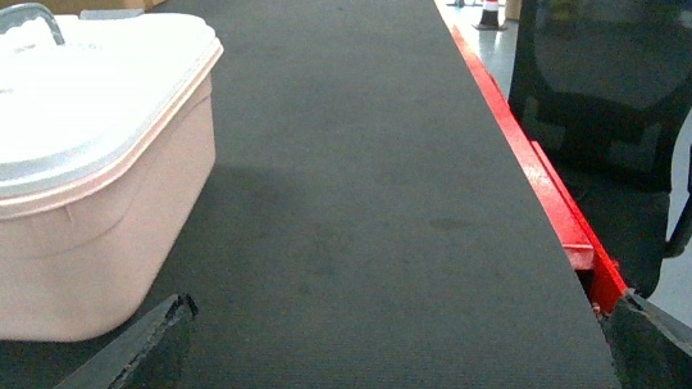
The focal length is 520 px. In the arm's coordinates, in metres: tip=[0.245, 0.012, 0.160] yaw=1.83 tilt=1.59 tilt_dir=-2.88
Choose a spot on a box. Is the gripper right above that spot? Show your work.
Box: at (62, 222)
Where the gripper would land: below the picture
Error right in the picture ≈ -0.177 m
Error up in the picture ≈ 0.165 m
Picture right, in the arm's axes = (cos(yaw), sin(yaw)) = (cos(1.83), sin(1.83)) = (-0.256, 0.967)
Picture up, in the arm's axes = (-sin(yaw), cos(yaw)) = (-0.967, -0.256)
Move = error right * picture right + error up * picture up = -0.177 * (-0.256, 0.967) + 0.165 * (-0.967, -0.256) = (-0.114, -0.213) m
Goal = tip + move = (0.245, 0.012) + (-0.114, -0.213) = (0.131, -0.201) m
Length of the move = sqrt((-0.114)^2 + (-0.213)^2) = 0.242 m
Lined up (within 0.02 m)? 0.242 >= 0.02, so no
